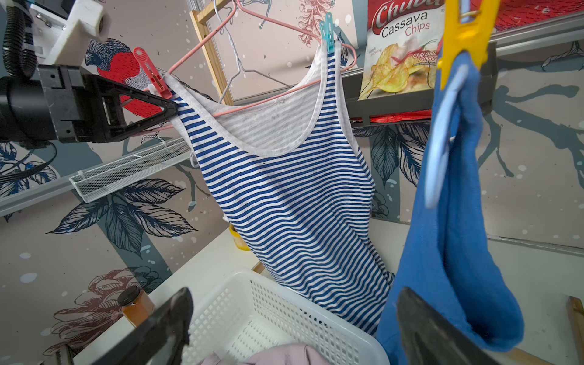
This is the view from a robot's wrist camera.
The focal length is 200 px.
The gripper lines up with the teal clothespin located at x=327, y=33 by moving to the right.
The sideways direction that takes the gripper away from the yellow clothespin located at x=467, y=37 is left.
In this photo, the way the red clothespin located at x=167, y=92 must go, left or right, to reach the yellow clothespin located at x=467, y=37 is right.
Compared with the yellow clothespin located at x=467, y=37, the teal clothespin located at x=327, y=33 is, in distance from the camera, farther.
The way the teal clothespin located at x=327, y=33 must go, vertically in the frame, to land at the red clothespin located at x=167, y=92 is down.
